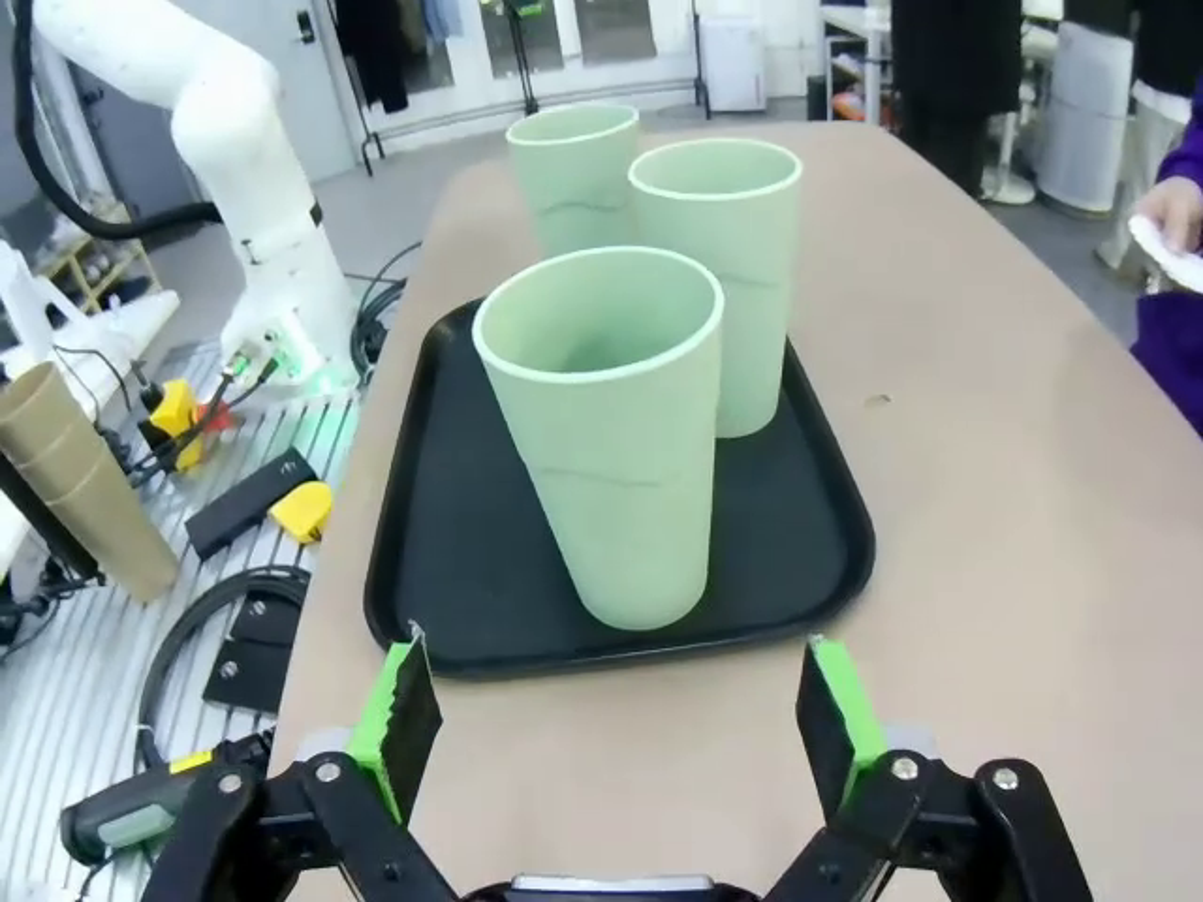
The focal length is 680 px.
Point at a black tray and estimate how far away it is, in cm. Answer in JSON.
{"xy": [465, 564], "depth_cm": 35.6}
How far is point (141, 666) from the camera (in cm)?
50.6
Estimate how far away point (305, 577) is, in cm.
54.7
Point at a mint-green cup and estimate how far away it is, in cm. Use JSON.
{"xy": [598, 339], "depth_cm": 27.9}
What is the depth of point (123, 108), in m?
3.204
